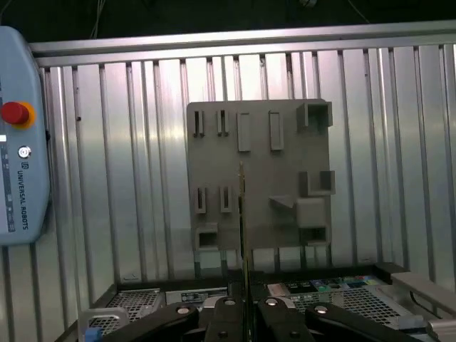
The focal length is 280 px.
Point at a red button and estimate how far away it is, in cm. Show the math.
Location: (15, 113)
Edges: (15, 102), (15, 124)
Size in the image = 124 - 102 = 22 px
True size: about 2.8 cm
Distance from the camera = focal length * true size / size in the image = 280 * 2.8 / 22 = 35.6 cm
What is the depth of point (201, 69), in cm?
42.0
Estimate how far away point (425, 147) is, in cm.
42.9
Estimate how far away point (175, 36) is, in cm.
41.7
